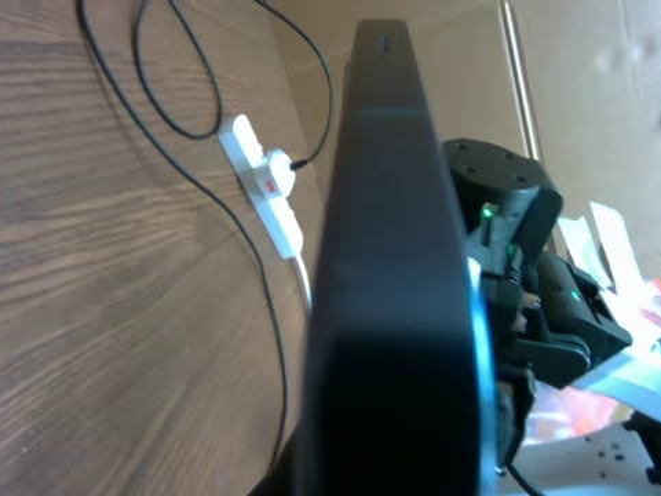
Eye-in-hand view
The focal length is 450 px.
| shallower of the spot at pixel 566,353 and the spot at pixel 254,426 | The spot at pixel 566,353. |
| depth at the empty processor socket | Empty processor socket not visible. |
| depth of the socket | 56.9 centimetres. |
